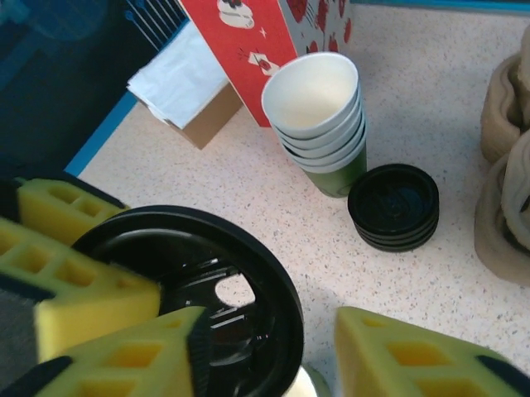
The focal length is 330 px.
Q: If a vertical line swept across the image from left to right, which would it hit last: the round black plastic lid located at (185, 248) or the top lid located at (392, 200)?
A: The top lid.
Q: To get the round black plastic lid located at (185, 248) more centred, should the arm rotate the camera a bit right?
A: No.
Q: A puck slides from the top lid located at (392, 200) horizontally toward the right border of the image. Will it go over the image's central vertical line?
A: No.
